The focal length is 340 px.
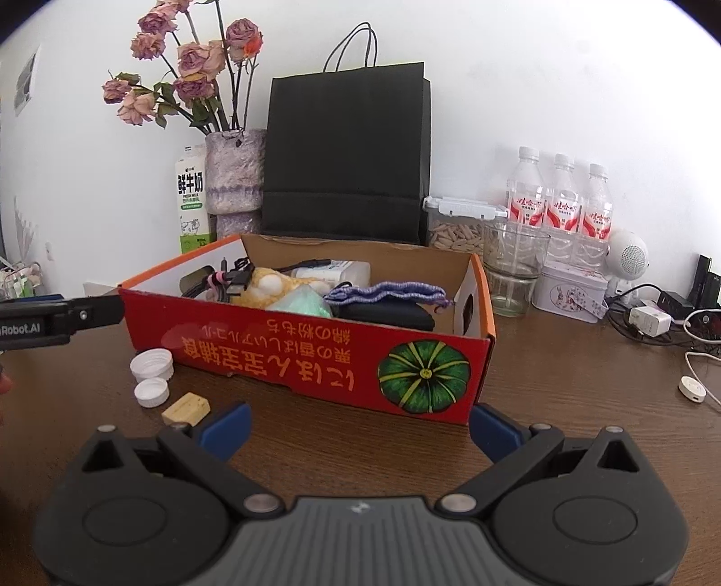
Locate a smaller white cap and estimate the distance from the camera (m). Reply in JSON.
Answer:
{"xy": [152, 391], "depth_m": 0.222}

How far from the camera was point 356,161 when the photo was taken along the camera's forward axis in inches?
17.06

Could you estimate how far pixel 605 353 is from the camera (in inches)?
12.24

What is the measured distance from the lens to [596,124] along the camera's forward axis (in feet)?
1.23

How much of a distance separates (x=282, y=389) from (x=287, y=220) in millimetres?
333

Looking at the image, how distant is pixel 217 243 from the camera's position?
40.3 cm

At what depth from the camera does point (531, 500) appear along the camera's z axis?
2.07 inches

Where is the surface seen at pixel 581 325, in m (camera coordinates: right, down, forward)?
(0.288, 0.001, 0.375)

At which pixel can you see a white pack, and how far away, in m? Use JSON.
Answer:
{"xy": [338, 271], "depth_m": 0.379}

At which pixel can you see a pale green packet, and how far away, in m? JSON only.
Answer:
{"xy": [302, 302], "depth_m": 0.247}

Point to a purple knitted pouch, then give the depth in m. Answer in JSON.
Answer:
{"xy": [386, 290], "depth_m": 0.243}

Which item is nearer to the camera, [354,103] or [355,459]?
[355,459]

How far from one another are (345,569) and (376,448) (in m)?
0.17

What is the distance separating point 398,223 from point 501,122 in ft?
0.83

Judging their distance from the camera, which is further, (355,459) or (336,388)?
(336,388)

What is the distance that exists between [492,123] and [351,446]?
514 mm

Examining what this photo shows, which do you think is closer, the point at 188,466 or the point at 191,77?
the point at 188,466

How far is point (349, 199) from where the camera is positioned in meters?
0.46

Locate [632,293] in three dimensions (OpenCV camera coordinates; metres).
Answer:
(0.452, -0.054, 0.425)

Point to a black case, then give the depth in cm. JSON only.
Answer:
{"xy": [388, 316], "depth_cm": 23.7}

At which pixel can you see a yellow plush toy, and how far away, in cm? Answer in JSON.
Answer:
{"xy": [271, 286], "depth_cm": 28.1}

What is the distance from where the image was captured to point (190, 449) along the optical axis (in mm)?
72

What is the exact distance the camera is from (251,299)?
0.28m
